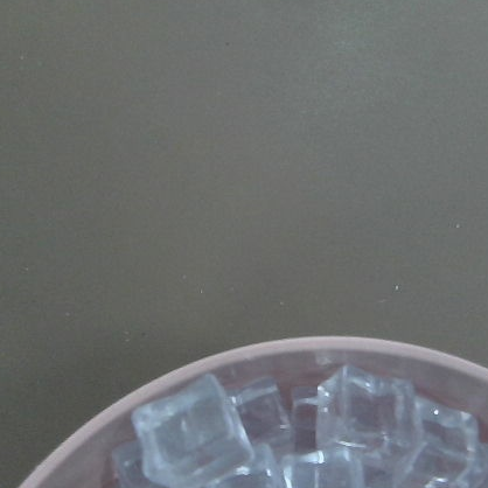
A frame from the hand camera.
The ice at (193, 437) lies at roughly 0.161 metres from the camera.
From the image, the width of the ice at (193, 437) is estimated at 0.031 metres.
